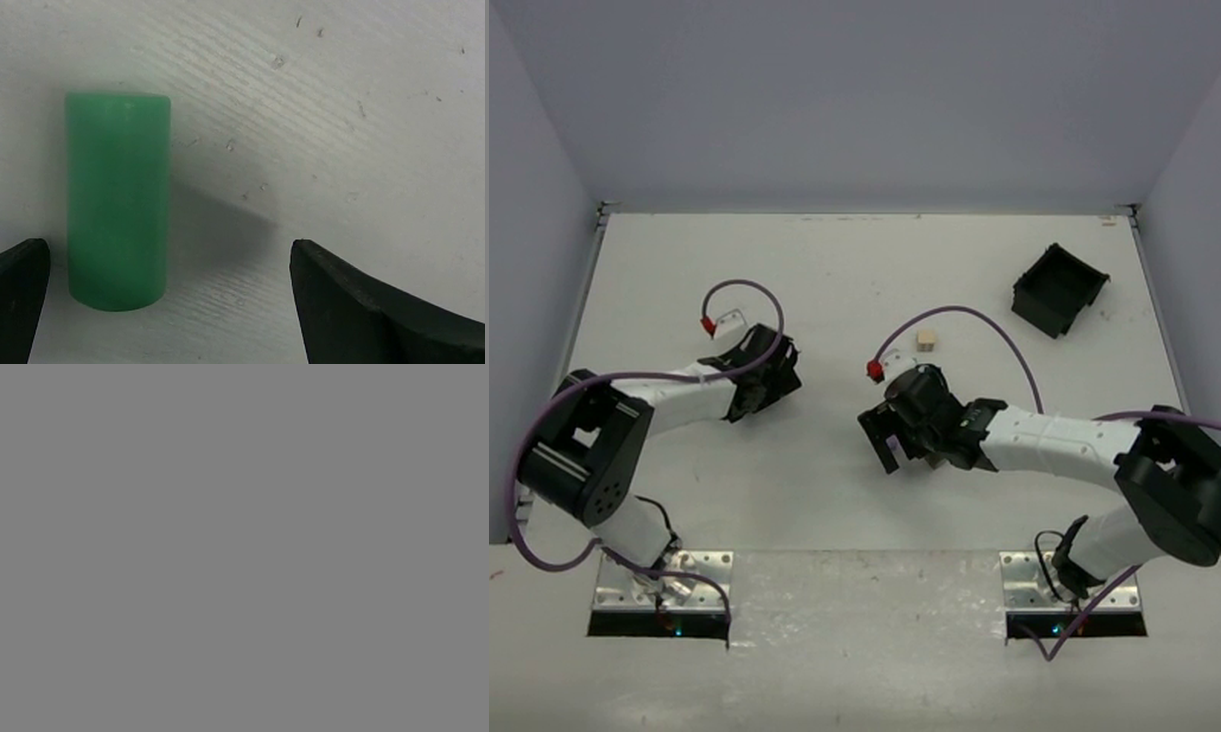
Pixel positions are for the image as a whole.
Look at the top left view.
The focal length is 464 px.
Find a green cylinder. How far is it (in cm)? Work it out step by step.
Pixel: (118, 201)
Edge pixels: (118, 93), (118, 311)
Size in the image = 311 − 93 = 218 px
Physical size ≈ 6.4 cm
Distance = focal length × physical size / size in the image = 464 × 6.4 / 218 = 13.6 cm
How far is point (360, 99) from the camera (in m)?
0.156
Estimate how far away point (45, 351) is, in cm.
16.0
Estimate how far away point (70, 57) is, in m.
0.138
